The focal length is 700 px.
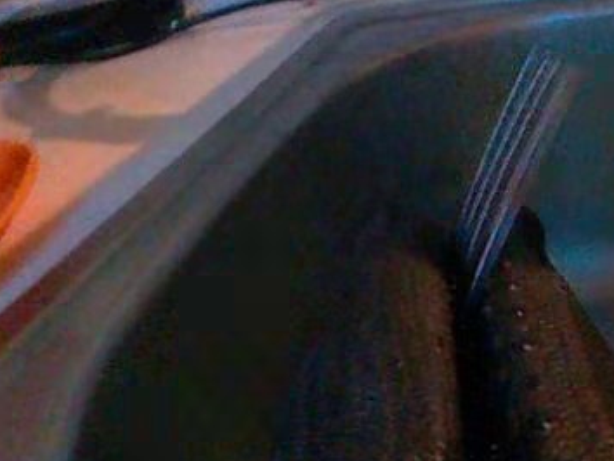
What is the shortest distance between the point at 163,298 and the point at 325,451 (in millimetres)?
173

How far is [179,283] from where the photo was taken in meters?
0.233

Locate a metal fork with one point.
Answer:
(517, 144)

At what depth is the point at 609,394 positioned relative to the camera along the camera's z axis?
0.197 ft

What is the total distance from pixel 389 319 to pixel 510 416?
0.047 feet

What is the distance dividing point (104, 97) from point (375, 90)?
16.1 cm

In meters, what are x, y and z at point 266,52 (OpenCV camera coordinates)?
(-0.023, -0.106, 0.411)

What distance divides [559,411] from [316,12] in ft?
1.390

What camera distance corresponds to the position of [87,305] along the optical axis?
0.212 m

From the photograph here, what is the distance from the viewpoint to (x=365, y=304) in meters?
0.069

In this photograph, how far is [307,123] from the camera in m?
0.318

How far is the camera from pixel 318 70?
362mm

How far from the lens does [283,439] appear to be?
62 mm

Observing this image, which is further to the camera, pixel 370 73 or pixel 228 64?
pixel 228 64

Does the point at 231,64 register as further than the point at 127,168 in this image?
Yes

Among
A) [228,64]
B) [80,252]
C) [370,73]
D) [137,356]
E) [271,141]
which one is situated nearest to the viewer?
[137,356]

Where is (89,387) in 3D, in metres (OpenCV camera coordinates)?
(-0.054, 0.039, 0.188)

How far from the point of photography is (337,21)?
16.42 inches
